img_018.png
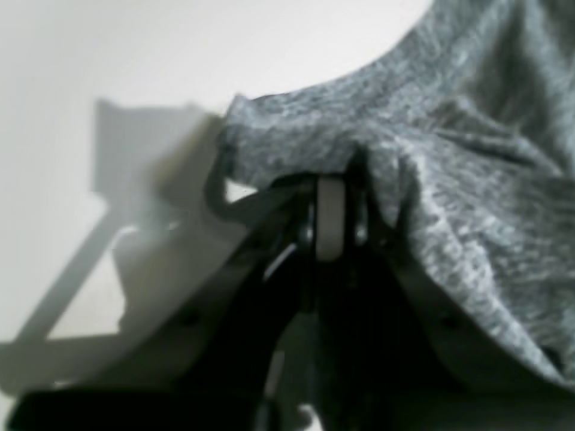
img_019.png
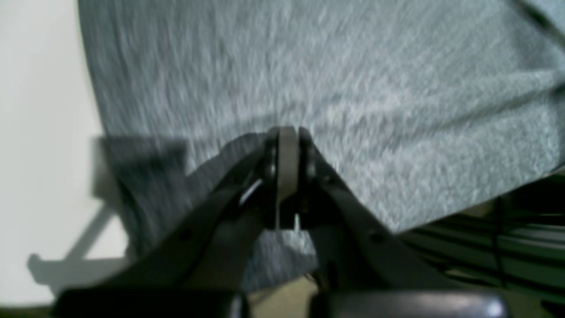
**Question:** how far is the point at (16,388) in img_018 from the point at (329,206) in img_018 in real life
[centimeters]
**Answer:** 11.4 cm

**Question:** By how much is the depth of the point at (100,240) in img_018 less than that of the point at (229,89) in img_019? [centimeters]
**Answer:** 3.8 cm

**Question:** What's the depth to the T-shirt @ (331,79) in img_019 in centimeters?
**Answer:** 16.9 cm

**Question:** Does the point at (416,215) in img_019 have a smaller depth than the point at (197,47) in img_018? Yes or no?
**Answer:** No

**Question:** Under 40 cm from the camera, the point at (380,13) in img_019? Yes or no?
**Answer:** Yes

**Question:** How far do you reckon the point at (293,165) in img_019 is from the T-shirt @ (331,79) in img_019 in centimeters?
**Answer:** 9.6 cm

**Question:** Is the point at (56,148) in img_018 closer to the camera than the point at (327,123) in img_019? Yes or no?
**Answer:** Yes

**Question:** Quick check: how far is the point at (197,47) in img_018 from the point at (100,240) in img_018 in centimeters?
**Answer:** 7.5 cm

